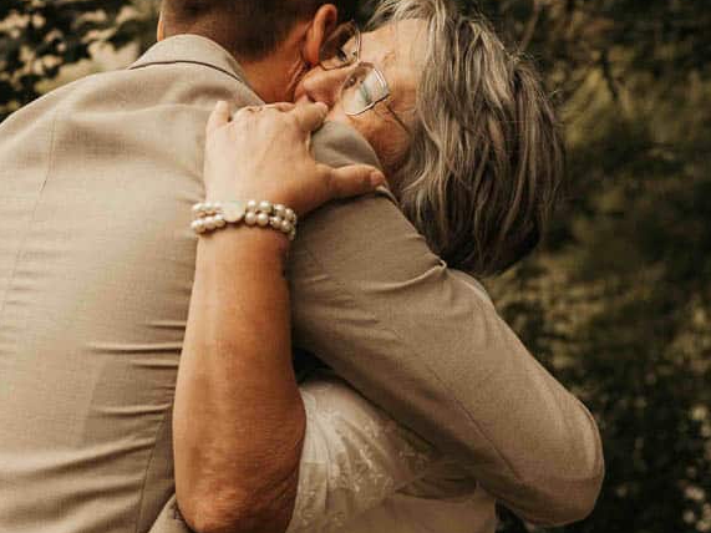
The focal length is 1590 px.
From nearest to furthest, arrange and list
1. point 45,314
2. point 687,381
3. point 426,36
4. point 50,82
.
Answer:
1. point 45,314
2. point 426,36
3. point 50,82
4. point 687,381

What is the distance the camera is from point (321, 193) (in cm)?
159

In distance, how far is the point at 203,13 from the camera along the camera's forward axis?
1792 millimetres

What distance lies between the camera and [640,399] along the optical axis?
19.3 feet

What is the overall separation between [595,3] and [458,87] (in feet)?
9.82

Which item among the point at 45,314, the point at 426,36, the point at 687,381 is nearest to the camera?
the point at 45,314

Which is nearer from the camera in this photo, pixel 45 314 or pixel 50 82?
pixel 45 314

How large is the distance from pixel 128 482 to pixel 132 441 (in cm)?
4

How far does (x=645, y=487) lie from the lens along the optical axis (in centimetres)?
559

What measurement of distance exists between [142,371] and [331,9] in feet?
1.74

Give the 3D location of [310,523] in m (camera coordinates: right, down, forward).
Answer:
(-0.05, 0.26, 1.61)

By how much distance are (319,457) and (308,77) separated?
0.49m

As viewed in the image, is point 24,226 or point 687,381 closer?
point 24,226

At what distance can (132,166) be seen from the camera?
1.62 metres

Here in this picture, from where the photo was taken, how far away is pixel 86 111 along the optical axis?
1632mm

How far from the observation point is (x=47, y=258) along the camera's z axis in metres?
1.57

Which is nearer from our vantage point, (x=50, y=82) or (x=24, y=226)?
(x=24, y=226)

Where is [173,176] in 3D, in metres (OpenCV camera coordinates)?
(-0.18, -0.09, 1.61)

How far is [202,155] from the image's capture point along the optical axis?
1.63 m

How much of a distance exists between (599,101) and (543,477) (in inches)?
227

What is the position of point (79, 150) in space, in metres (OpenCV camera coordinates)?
(-0.28, -0.12, 1.61)

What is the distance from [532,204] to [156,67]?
1.59 ft

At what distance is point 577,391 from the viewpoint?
5.69m
